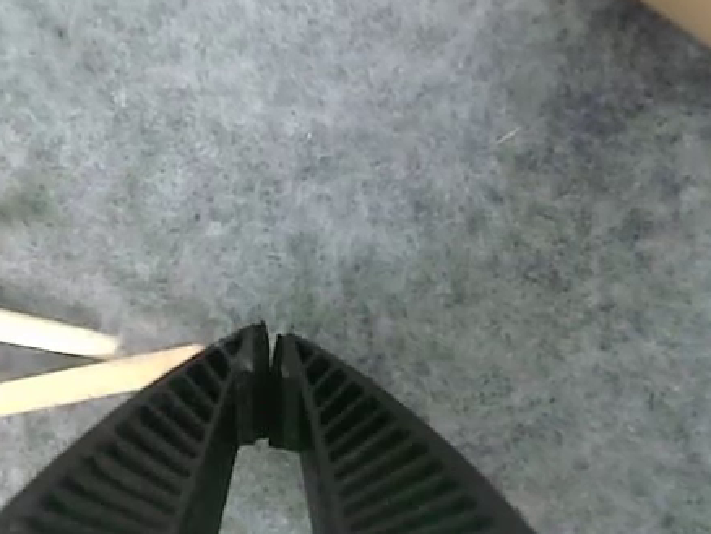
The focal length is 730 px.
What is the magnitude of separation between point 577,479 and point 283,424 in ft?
0.184

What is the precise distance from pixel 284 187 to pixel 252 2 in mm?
37

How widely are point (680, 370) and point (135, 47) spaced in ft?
0.388

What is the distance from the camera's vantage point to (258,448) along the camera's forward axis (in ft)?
0.444

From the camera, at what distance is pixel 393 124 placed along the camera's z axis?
0.138 m

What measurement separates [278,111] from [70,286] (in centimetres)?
5.1

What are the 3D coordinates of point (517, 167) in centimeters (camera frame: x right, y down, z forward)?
(3.0, -1.9, 13.8)

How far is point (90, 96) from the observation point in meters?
0.138

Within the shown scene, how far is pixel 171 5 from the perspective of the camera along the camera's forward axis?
0.456ft

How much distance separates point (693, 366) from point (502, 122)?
0.056 metres

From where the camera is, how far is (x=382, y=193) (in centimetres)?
13.7

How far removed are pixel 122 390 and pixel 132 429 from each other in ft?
0.110

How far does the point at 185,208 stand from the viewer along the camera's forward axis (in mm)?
137

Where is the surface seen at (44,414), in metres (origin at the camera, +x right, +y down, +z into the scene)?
(-0.058, 0.027, 0.136)

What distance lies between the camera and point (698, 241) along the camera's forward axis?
137 mm

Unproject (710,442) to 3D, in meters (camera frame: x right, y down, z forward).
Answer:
(0.063, 0.031, 0.136)

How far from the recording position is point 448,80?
0.454 ft

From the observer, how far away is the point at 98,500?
0.292 ft
